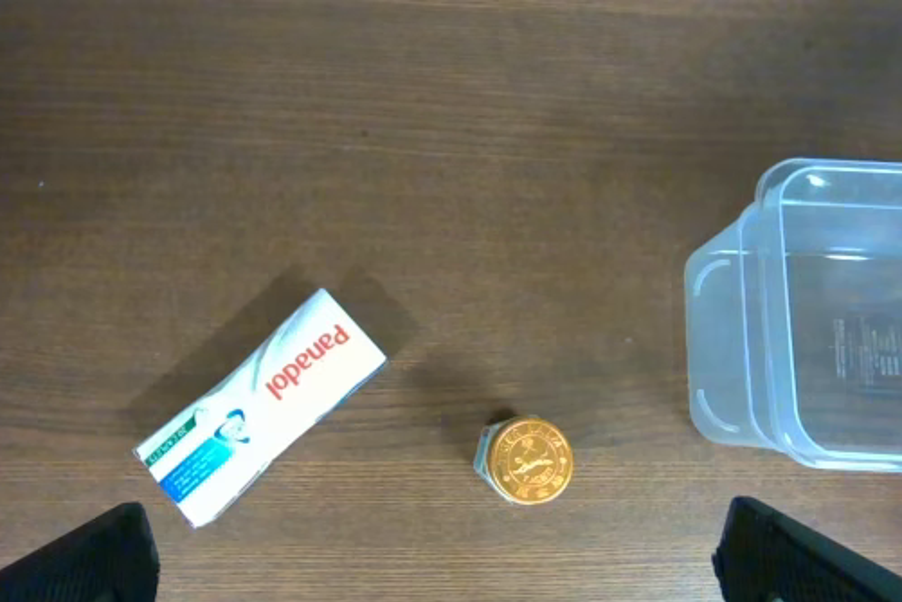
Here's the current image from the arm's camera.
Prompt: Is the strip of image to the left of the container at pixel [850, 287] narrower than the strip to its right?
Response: No.

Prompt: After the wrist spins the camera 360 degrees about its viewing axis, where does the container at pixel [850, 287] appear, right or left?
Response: Right.

